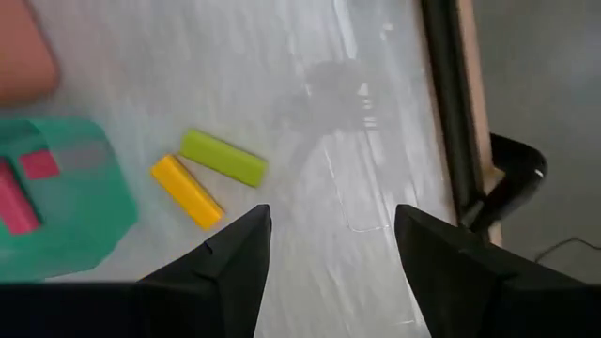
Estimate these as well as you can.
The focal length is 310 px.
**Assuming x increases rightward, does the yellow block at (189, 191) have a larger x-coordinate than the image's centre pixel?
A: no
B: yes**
A

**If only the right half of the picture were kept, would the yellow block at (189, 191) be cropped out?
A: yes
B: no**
A

